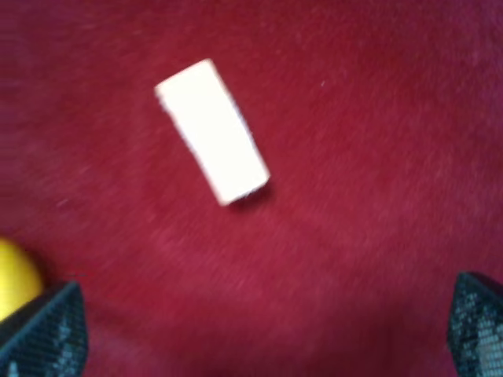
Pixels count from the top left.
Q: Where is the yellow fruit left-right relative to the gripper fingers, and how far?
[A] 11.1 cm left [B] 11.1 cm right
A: A
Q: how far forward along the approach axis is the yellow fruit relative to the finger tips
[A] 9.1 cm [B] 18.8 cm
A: A
